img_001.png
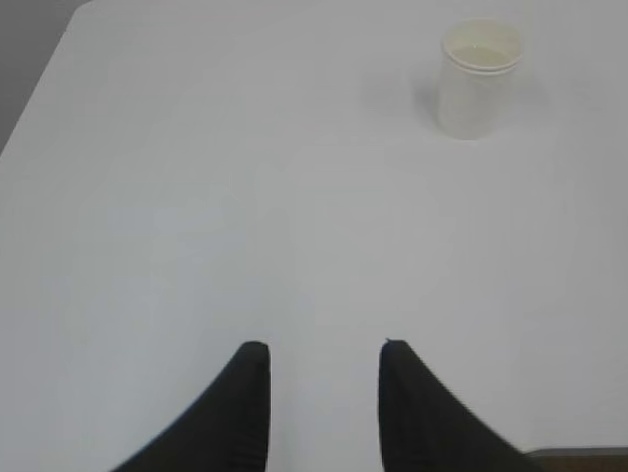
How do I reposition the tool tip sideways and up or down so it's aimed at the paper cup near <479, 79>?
13.2 cm to the right, 3.9 cm up
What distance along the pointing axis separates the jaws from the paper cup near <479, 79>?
36.4 cm
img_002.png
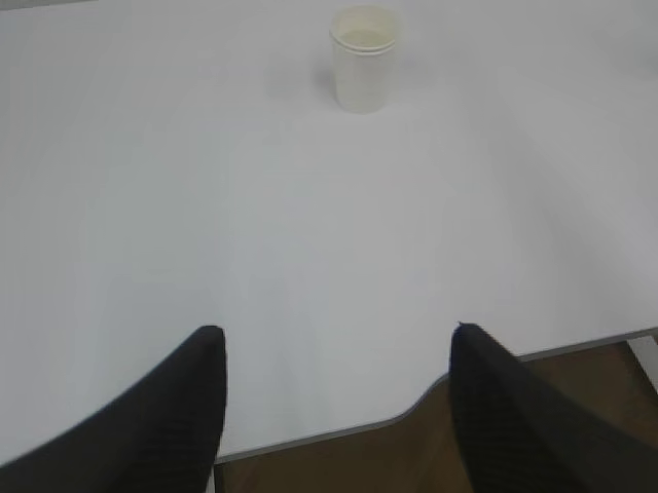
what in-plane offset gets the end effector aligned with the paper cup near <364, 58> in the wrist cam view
2.8 cm to the right, 5.3 cm up
